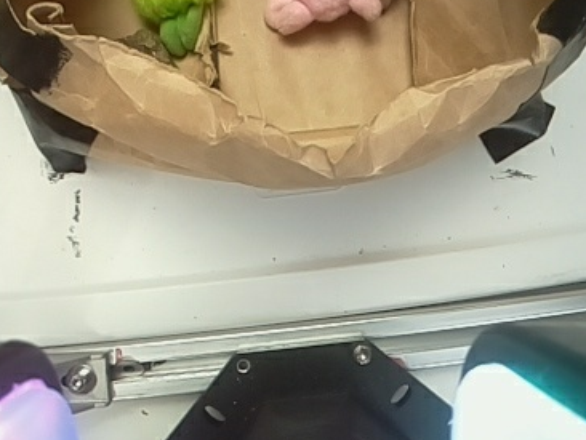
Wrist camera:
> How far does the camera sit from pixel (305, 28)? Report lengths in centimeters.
28.0 centimetres
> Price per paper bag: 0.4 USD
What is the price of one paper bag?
0.4 USD
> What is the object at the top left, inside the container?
A bright green toy-like object
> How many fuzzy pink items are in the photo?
One
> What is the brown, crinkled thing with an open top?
A paper bag or cardboard container
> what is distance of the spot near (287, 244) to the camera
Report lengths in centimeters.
28.5 centimetres
